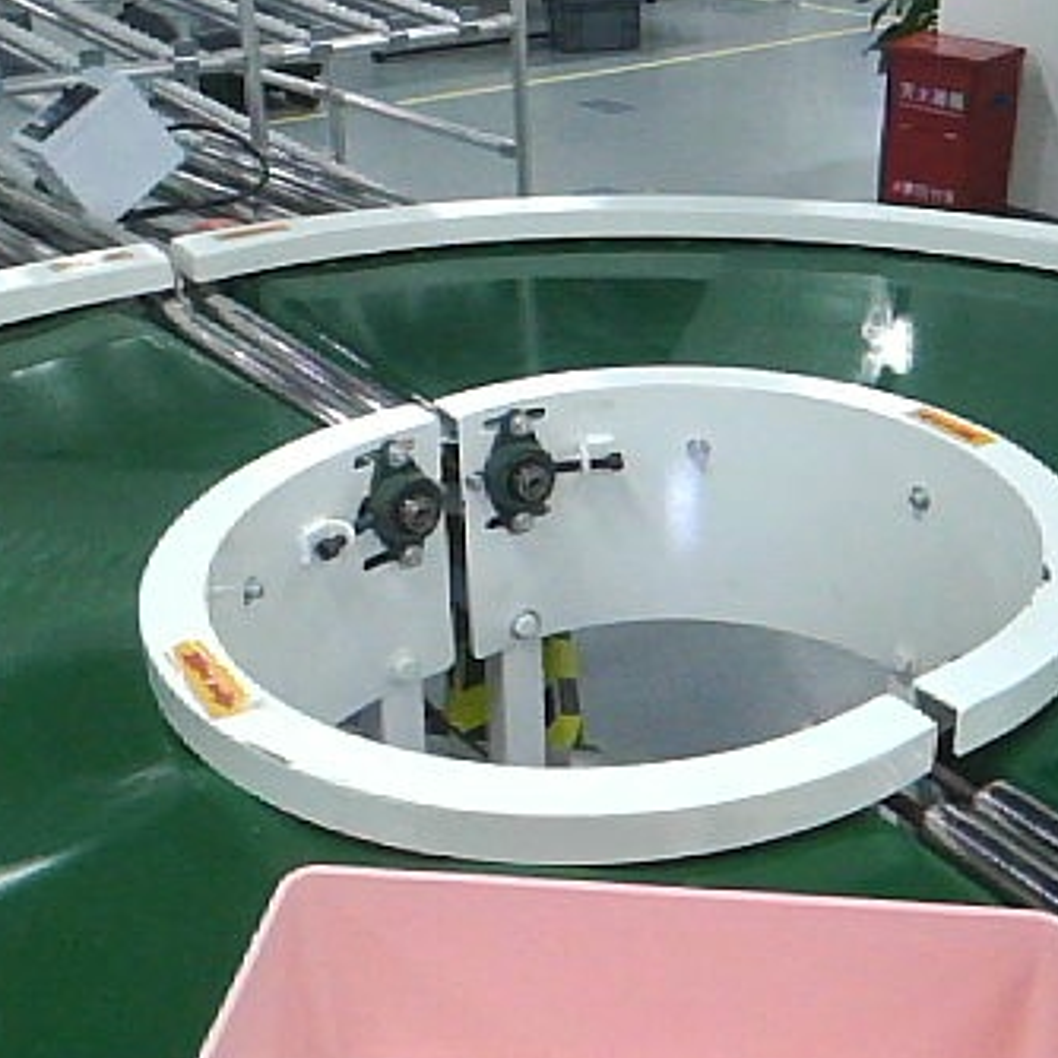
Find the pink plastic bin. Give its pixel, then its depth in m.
(391, 1053), 0.679 m
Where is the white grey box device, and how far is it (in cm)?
(102, 137), 200.8 cm
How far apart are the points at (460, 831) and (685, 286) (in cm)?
110.6
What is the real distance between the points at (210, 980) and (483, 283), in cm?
111.0
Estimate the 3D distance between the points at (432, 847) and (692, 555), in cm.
60.7
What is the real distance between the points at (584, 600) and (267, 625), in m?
0.330
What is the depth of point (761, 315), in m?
1.574
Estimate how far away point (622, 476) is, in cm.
133.4
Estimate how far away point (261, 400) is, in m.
1.360
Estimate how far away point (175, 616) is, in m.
0.955
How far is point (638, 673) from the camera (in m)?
2.383
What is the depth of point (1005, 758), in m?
0.898
